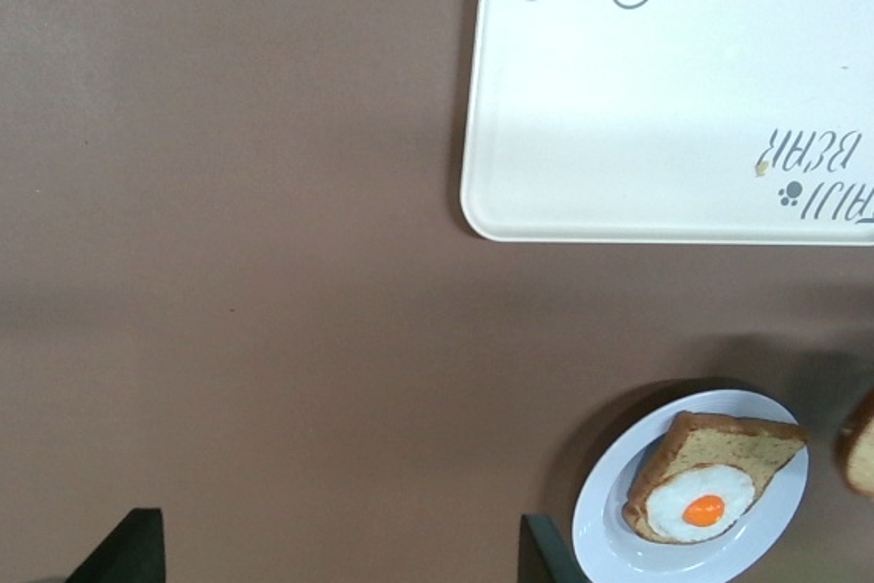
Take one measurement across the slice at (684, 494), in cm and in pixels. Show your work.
Actual size ~ 13.4 cm
Opposite edges: (647, 538), (750, 419)
Size in pixels = sqrt((750 - 647)**2 + (538 - 419)**2) = 157 px
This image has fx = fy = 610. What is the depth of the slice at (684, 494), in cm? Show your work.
Depth = focal length * actual size / size in pixels = 610 * 13.4 / 157 = 52.1 cm
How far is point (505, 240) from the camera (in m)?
0.428
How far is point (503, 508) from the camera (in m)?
0.523
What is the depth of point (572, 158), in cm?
42.1
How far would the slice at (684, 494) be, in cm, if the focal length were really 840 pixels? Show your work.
Depth = focal length * actual size / size in pixels = 840 * 13.4 / 157 = 71.7 cm
